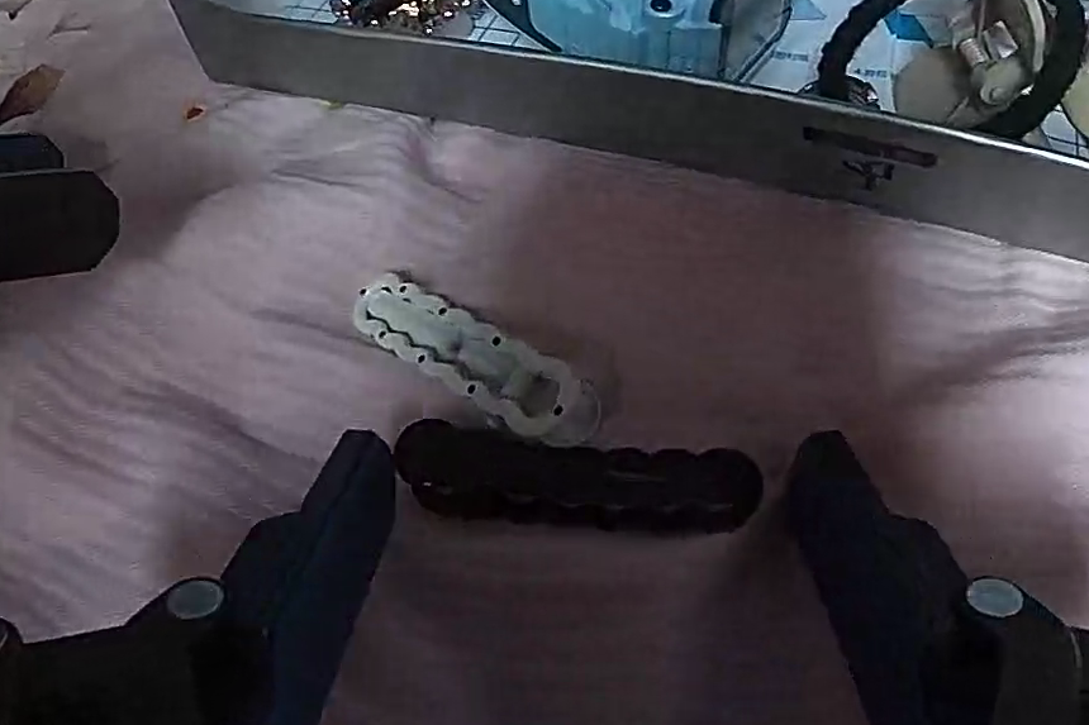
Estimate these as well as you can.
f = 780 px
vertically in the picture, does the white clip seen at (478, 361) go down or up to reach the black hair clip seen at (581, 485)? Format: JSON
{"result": "down"}

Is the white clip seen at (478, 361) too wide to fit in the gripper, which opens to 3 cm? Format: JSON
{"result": false}

